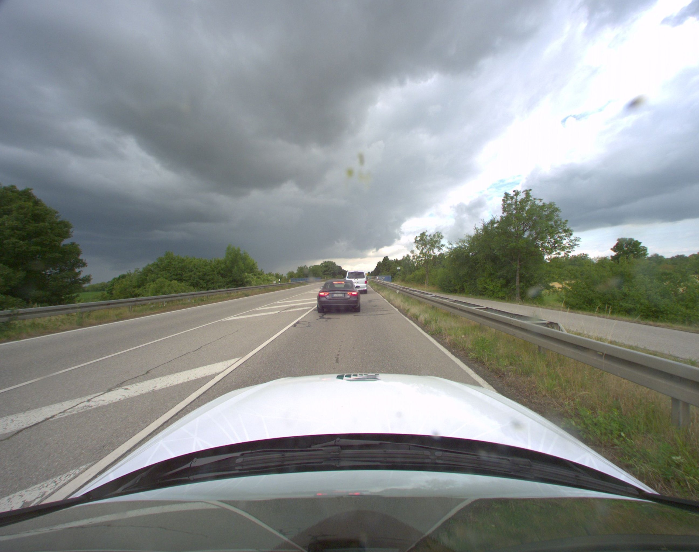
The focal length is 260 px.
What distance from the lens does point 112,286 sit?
142 ft

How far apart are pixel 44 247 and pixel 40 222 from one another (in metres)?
4.58

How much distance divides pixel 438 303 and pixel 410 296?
18.6 ft

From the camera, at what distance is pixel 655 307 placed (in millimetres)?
8360

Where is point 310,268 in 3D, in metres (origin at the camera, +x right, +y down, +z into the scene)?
(-13.12, -1.63, 77.78)

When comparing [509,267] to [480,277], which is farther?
[480,277]

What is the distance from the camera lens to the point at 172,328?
8.27 meters

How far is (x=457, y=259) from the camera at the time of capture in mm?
19399

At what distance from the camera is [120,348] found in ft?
19.1

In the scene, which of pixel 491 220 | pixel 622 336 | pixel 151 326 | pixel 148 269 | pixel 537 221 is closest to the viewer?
pixel 622 336

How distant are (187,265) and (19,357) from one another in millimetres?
22328

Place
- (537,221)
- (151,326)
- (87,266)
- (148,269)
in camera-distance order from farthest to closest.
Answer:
(148,269)
(87,266)
(537,221)
(151,326)

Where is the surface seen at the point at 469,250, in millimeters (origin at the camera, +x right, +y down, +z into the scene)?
(7799, -1611, 17676)

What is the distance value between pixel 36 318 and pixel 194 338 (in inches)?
233

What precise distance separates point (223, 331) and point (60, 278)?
17.6 metres

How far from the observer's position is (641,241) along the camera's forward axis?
54792mm

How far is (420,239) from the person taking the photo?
29.2m

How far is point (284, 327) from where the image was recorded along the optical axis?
7.81 metres

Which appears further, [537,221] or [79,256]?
[79,256]

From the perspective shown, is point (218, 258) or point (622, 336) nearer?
point (622, 336)

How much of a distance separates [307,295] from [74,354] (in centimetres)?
1673

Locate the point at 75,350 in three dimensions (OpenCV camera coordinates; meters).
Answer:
(-6.21, 1.66, 5.82)

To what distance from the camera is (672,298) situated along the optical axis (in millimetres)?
7990
